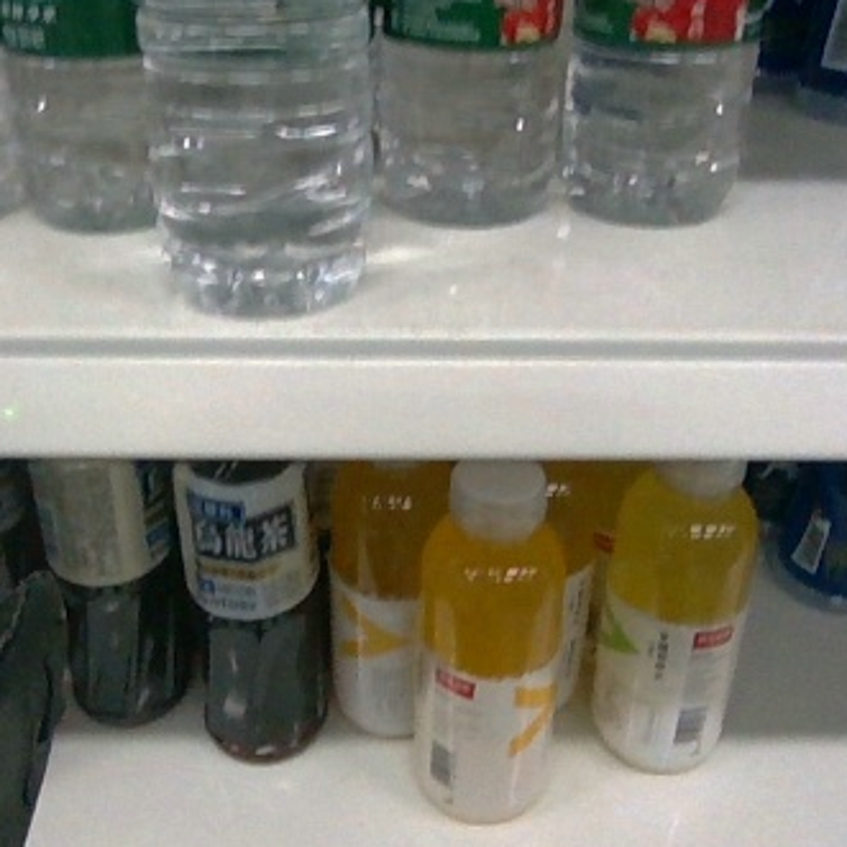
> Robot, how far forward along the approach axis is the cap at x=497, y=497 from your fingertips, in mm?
approx. 257 mm
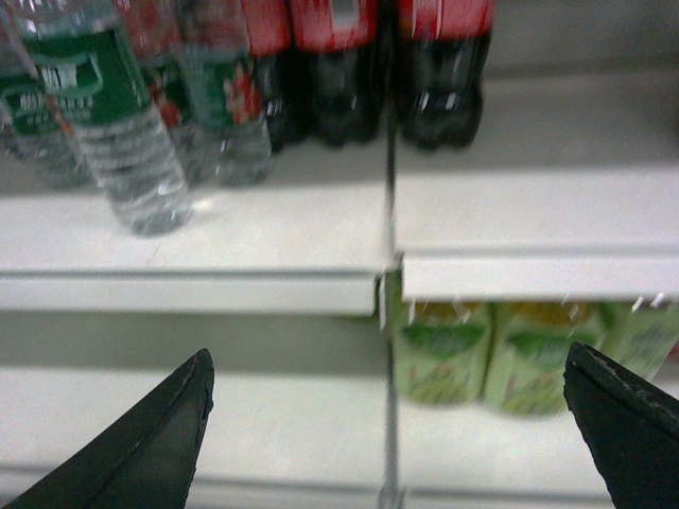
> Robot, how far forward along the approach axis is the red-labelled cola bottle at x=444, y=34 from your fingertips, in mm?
approx. 304 mm
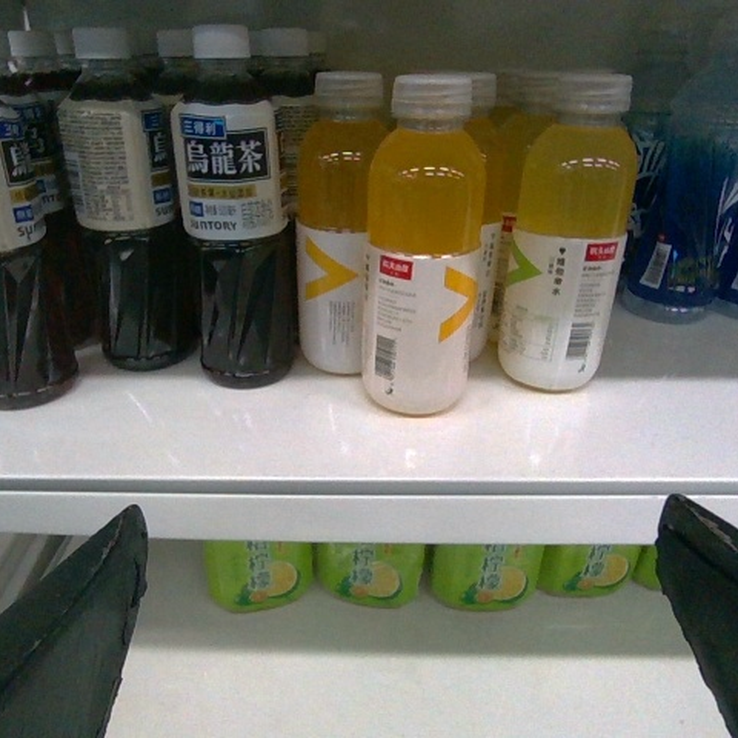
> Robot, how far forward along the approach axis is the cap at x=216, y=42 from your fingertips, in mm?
approx. 298 mm
